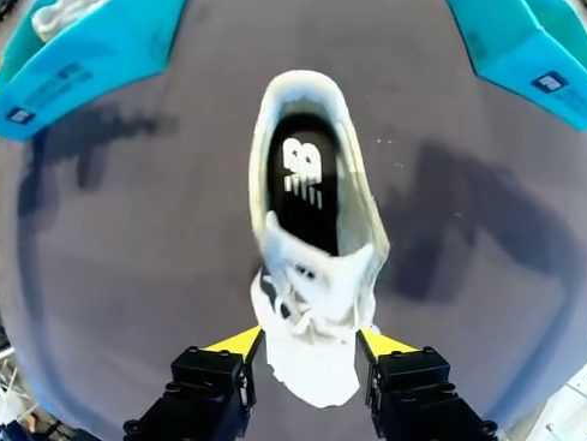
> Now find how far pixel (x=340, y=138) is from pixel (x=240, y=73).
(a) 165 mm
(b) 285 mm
(a)
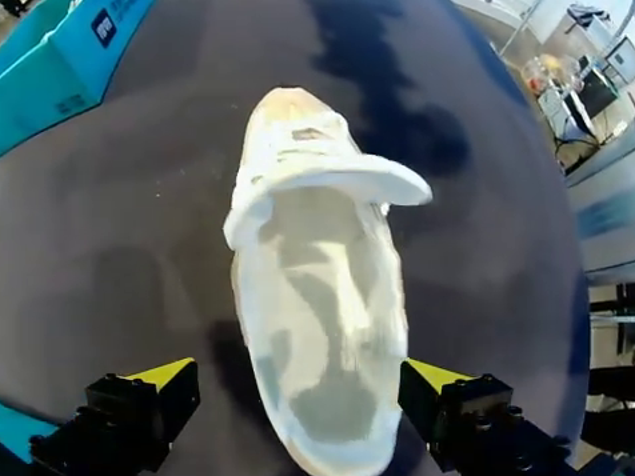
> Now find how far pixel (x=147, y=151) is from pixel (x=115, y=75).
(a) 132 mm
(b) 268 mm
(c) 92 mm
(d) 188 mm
(d)
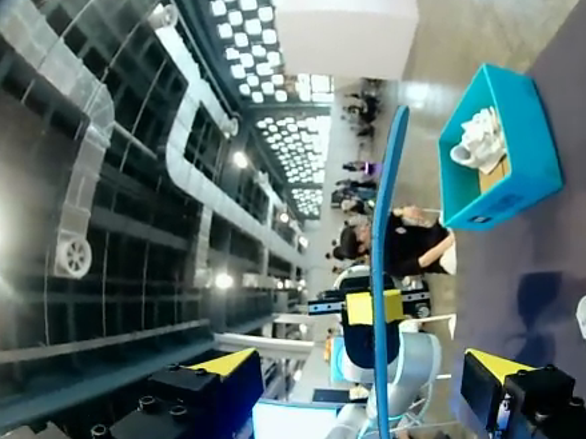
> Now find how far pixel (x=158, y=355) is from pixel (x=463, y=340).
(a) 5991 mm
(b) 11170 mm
(a)
